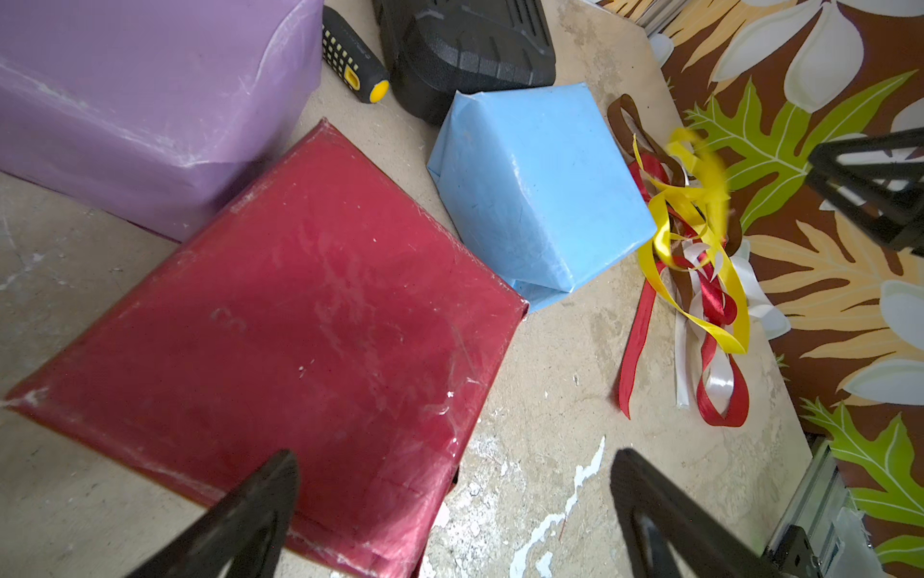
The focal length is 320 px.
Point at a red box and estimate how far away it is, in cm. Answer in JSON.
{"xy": [319, 330], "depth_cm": 12.5}
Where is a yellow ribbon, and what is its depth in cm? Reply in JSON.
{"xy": [700, 205], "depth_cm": 41.0}
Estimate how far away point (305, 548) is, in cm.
10.8
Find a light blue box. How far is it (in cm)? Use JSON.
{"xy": [540, 197], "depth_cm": 20.2}
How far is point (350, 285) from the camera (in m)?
0.134
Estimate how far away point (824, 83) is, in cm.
46.0
